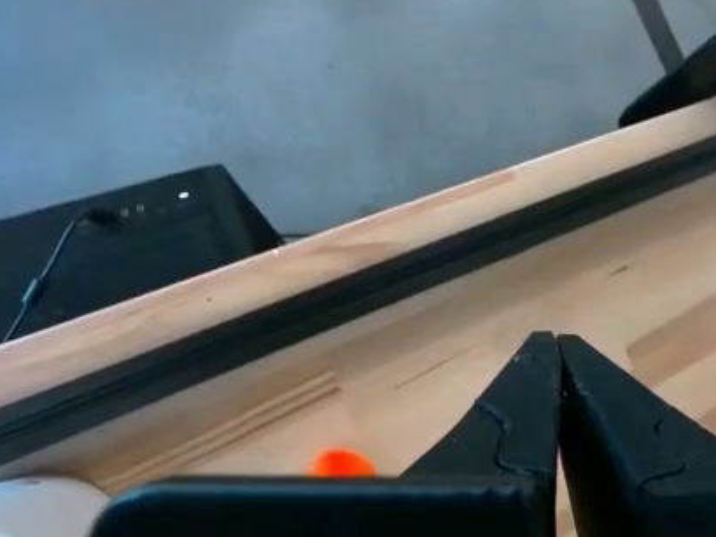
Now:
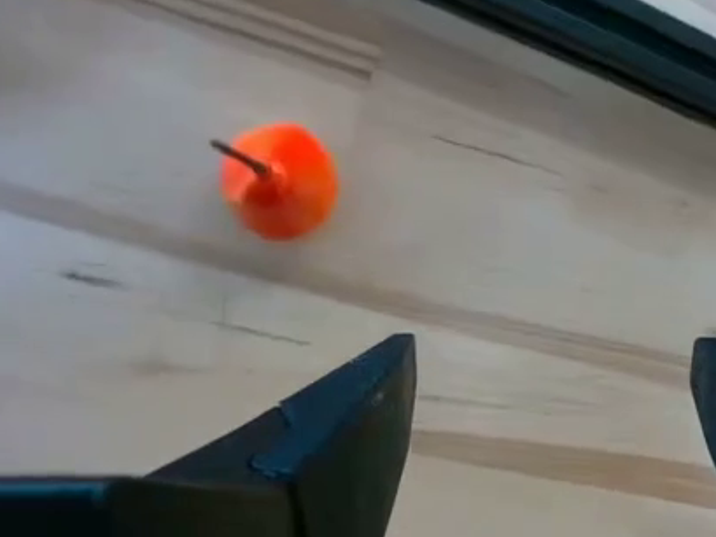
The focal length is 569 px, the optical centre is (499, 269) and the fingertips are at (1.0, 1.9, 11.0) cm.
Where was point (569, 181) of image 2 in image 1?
[480, 346]
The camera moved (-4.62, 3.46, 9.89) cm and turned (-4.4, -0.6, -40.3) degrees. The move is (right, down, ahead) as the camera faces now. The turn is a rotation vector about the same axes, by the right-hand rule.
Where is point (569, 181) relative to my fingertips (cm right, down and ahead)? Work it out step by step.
Match in image 1: (480, 346)
Lens distortion: small
With the camera's turn undone = (480, 346) rotated by (4.4, 0.6, 40.3) degrees = (455, 277)
Parallax in x = 455 - 569 = -114 px
Pixels from centre = 455 - 499 = -44 px
Depth = (focal length × move right - pixels from centre × move ahead) / parallax = (569 × (-4.62) - (-44) × 9.89) / (-114) = (-2628.78 - (-435.16)) / (-114) = -2193.62 / (-114) = 19.2 cm
Right of the camera = (x - centre x) × depth / focal length = (569 - 499) × 19.2 / 569 = 2.4 cm
Down from the camera = (y - centre y) × depth / focal length = (181 - 269) × 19.2 / 569 = -3.0 cm
From the fingertips = (right, down, depth) - fingertips = (2.4, -3.0, 19.2) - (1.0, 1.9, 11.0) = (1.4, -4.9, 8.2) cm
Would the fingertips close on that exact spot? no
